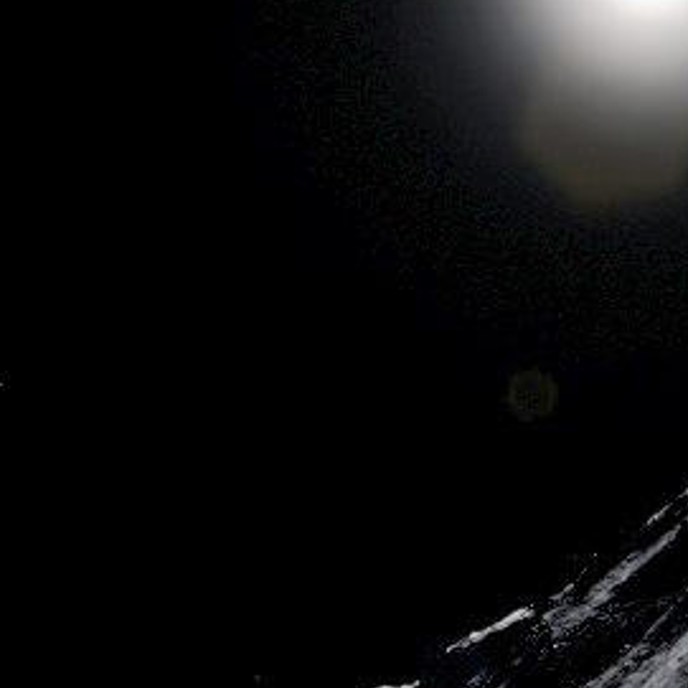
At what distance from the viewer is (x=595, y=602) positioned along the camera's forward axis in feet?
153

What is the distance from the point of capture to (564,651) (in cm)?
4290

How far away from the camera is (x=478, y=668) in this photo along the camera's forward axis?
54.2 m

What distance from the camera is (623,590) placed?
4404cm
